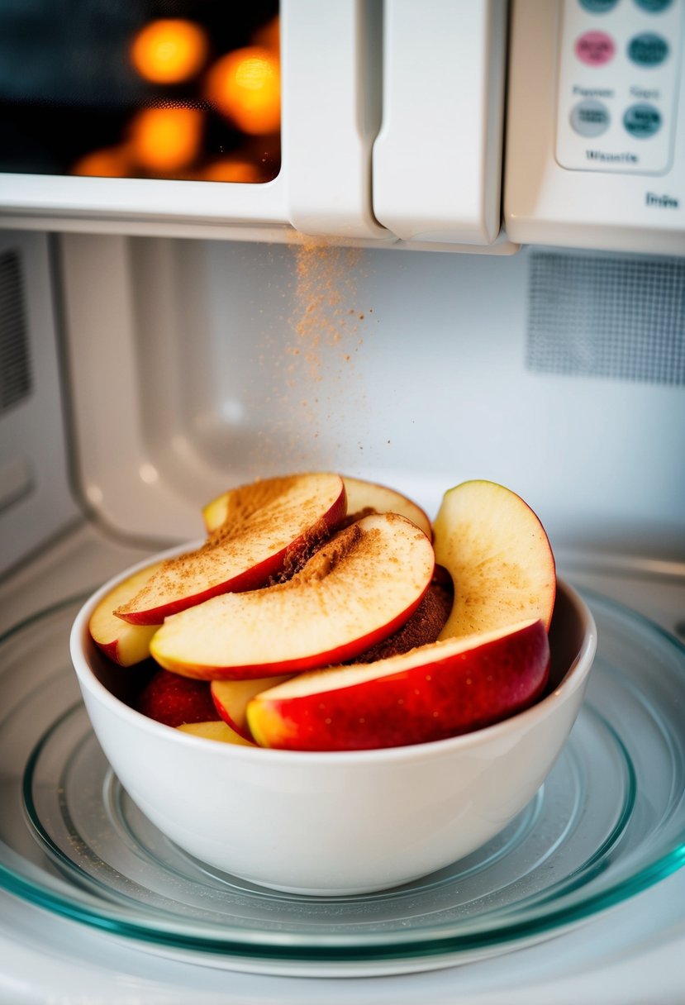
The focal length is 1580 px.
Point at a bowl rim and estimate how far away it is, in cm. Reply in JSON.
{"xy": [322, 758], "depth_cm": 39.3}
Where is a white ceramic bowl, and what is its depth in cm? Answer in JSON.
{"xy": [335, 791], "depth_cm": 39.7}
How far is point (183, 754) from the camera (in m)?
0.406
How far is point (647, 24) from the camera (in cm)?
38.8
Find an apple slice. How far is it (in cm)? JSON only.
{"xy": [406, 693], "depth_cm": 40.0}
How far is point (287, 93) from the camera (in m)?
0.410
